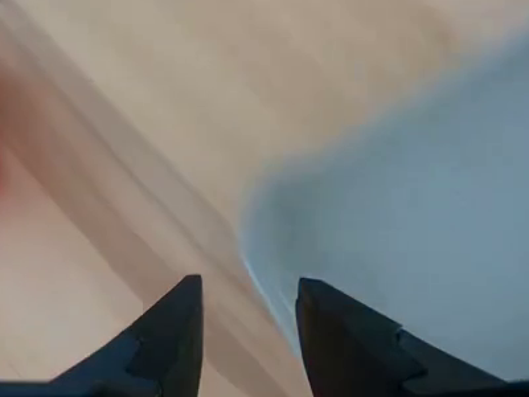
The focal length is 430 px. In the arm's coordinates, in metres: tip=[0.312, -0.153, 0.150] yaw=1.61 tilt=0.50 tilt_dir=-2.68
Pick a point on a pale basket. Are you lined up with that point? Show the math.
Pale basket: at (456, 203)
Going straight down, the gripper lands at: (283, 274)
Offset right in the picture: about 0.087 m
Offset up in the picture: about 0.037 m
Picture right, in the arm's axes = (cos(yaw), sin(yaw)) = (cos(1.61), sin(1.61)) = (-0.039, 0.999)
Picture up, in the arm's axes = (-sin(yaw), cos(yaw)) = (-0.999, -0.039)
Move = offset right * picture right + offset up * picture up = 0.087 * (-0.039, 0.999) + 0.037 * (-0.999, -0.039) = (-0.040, 0.085) m
Target = tip + move = (0.312, -0.153) + (-0.040, 0.085) = (0.272, -0.068) m
Distance to move = sqrt((-0.040)^2 + 0.085^2) = 0.094 m
Lined up (within 0.02 m)? 0.094 >= 0.02, so no
